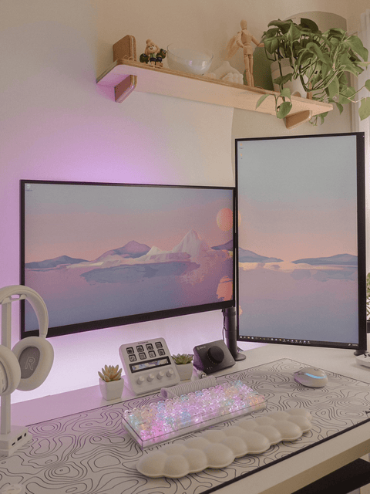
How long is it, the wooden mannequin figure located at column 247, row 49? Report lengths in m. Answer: approx. 0.191 metres
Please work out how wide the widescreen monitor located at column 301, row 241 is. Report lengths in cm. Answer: approx. 33.2 centimetres
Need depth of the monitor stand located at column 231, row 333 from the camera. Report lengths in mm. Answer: approx. 1536 millimetres
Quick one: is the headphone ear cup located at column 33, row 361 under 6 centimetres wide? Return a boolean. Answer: false
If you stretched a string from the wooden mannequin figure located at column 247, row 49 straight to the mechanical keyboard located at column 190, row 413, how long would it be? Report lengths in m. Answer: approx. 1.026 metres
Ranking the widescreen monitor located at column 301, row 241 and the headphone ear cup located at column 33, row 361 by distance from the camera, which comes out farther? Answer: the widescreen monitor
